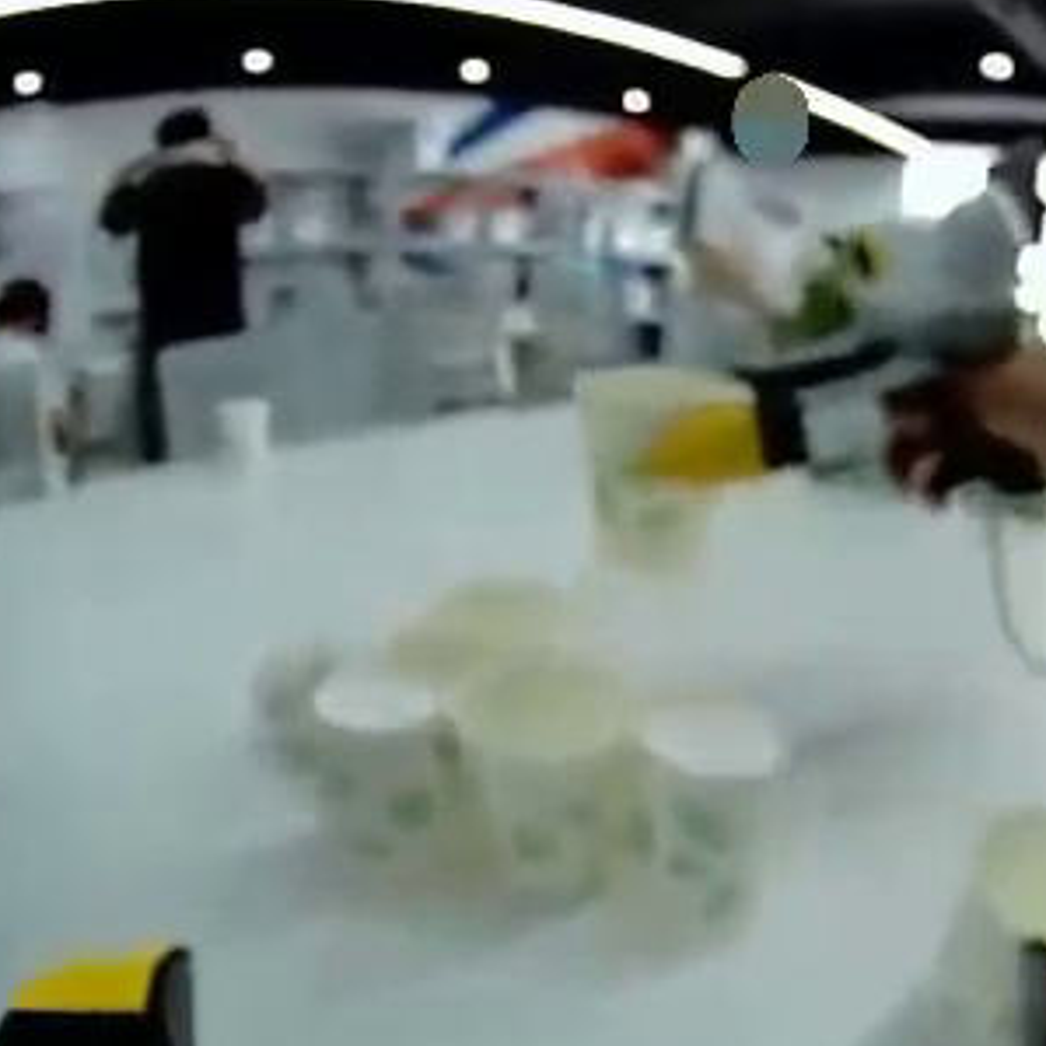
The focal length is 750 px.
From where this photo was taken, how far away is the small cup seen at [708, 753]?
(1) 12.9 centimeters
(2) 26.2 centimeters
(2)
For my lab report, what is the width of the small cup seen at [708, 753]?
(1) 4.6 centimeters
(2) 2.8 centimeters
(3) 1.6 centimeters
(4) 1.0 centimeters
(1)
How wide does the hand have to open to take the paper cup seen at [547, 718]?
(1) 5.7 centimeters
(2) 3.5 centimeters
(1)
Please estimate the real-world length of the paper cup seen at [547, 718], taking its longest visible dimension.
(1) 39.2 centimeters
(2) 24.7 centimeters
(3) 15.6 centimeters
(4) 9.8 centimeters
(4)
